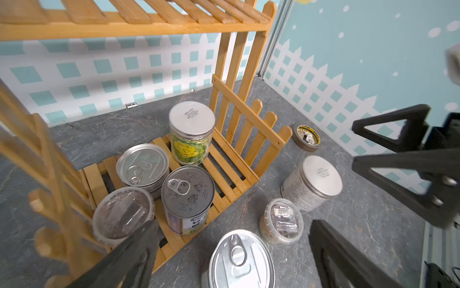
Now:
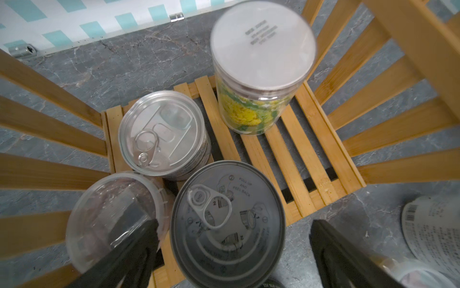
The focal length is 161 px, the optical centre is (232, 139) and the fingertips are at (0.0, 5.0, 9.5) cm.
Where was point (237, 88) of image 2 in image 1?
[184, 135]
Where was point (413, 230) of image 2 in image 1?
[285, 194]
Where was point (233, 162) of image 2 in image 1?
[187, 166]
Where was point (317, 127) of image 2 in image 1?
[231, 156]
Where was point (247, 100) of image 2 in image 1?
[189, 141]
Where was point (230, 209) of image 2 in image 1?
[189, 185]
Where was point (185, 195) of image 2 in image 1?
[166, 184]
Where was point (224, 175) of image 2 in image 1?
[184, 172]
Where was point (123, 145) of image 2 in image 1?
[121, 174]
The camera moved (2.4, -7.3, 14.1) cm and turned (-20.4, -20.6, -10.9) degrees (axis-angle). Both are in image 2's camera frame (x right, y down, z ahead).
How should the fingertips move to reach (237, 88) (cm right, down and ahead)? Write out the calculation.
Match in image 1: (184, 135)
Lens distortion: small, but non-square pixels can throw off triangulation
Depth by eye ≈ 12.3 cm
Right of the camera ≈ 0.4 cm
Down from the camera ≈ -3.6 cm
From the fingertips = (right, down, depth) - fingertips = (0.4, -3.6, 12.3) - (0.0, 5.0, 9.5) = (0.4, -8.6, 2.8) cm
Is that point where the fingertips would close? no
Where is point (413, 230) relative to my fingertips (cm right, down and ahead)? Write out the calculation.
Match in image 1: (285, 194)
Lens distortion: small
With the camera's turn undone = (285, 194) rotated by (20.4, 20.6, 10.9) degrees = (346, 155)
Disparity in y = 155 - 230 = -75 px
Pixels from centre = 155 - 139 = 16 px
Depth = (focal length × move down - pixels from centre × move ahead) / disparity = (161 × (-7.3) - 16 × 14.1) / (-75) = (-1175.3 - 225.6) / (-75) = -1400.9 / (-75) = 18.7 cm
Right of the camera ≈ 21.1 cm
Down from the camera ≈ 9.9 cm
From the fingertips = (right, down, depth) - fingertips = (21.1, 9.9, 18.7) - (0.0, 5.0, 9.5) = (21.1, 4.9, 9.2) cm
Is that point where the fingertips would close? no
